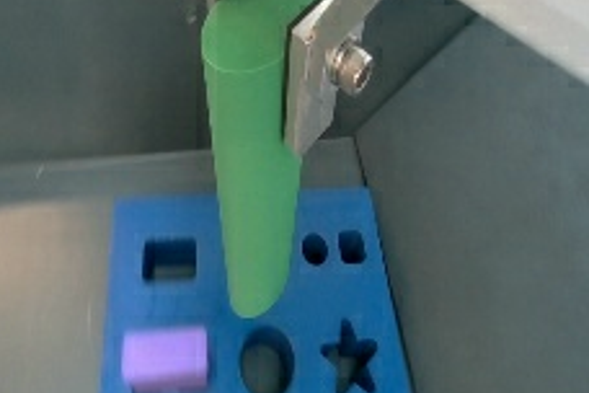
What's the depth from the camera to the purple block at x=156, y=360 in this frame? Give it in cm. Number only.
25.2
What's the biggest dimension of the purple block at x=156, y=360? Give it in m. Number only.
0.053
